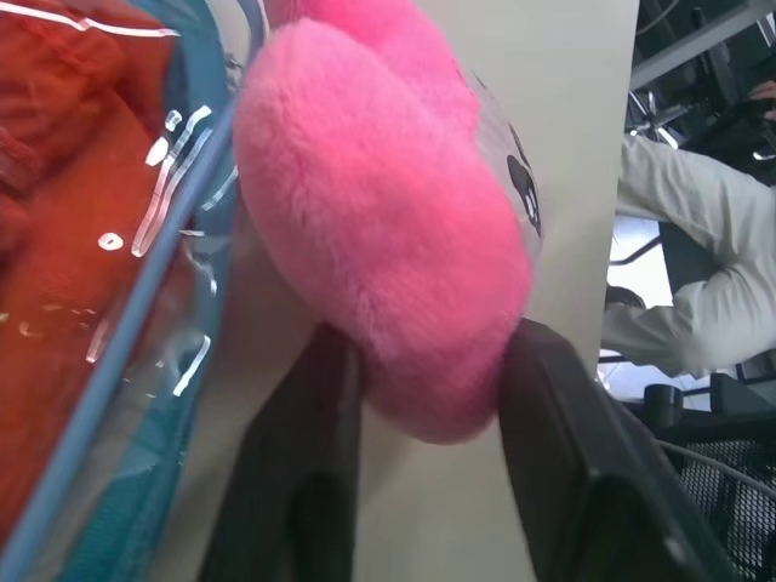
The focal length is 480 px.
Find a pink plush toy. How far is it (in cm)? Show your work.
Pixel: (388, 232)
Endpoints: (269, 253), (495, 177)
Apparent size = √((495 - 269)² + (253 - 177)²) = 238 px
Real size ≈ 3.9 cm
Distance = focal length × real size / apparent size = 480 × 3.9 / 238 = 7.9 cm
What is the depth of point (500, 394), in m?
0.084
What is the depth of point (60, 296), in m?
0.085
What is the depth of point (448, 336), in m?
0.075
